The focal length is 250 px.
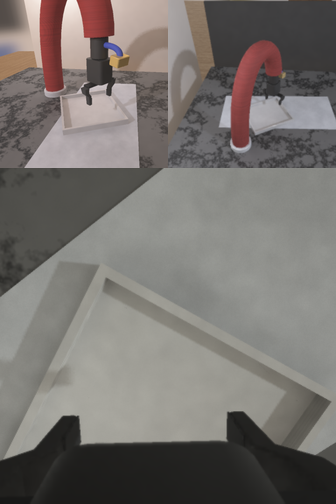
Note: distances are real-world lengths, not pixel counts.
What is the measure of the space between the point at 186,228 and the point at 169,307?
0.05 meters

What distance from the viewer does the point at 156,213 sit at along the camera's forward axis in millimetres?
155

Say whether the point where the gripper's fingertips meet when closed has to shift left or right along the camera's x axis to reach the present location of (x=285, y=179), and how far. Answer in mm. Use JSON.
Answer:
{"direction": "right", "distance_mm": 79}

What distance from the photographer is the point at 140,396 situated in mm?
172

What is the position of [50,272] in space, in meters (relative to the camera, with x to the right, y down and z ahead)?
(-0.075, -0.041, 0.154)

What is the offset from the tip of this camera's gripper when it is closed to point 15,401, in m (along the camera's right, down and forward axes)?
(-0.100, 0.003, 0.049)

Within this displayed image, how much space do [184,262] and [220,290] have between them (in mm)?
30

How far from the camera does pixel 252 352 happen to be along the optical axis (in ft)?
0.52

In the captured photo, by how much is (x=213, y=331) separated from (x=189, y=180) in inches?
3.65

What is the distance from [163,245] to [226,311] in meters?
0.06

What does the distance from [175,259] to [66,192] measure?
78 mm

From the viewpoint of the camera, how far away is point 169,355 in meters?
0.17

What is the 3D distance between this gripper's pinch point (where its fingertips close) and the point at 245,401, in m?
0.09

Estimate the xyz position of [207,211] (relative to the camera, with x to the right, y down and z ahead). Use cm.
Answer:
(2.4, -7.8, 15.8)

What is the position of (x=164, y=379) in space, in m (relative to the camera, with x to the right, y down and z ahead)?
(-0.002, 0.030, 0.172)

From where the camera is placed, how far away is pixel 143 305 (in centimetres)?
16.1

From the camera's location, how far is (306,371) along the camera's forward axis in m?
0.18

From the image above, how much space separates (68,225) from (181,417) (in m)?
0.15

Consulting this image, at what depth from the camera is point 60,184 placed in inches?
5.77

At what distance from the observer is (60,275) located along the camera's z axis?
155 millimetres

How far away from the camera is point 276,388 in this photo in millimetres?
181
